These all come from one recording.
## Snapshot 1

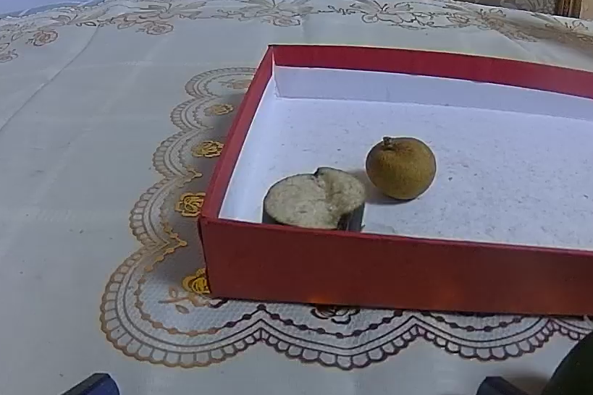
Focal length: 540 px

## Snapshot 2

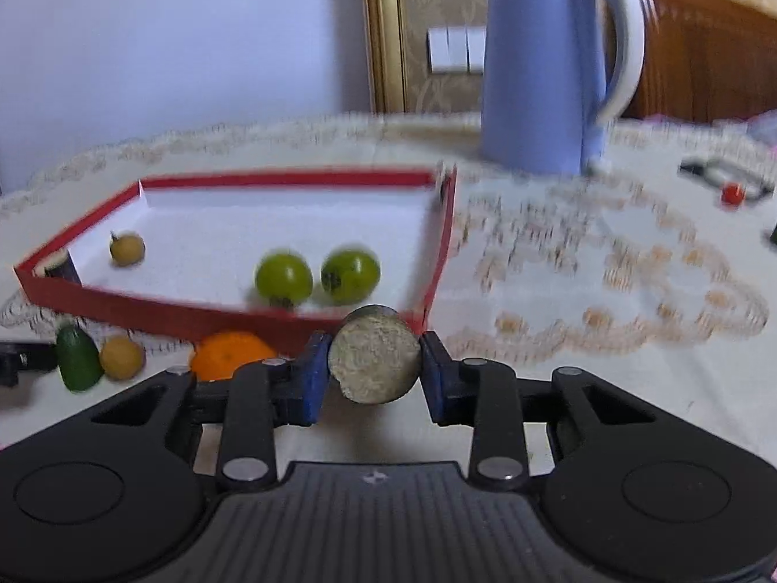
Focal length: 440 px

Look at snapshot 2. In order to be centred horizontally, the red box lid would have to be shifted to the right.
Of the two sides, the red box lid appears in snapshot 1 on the right.
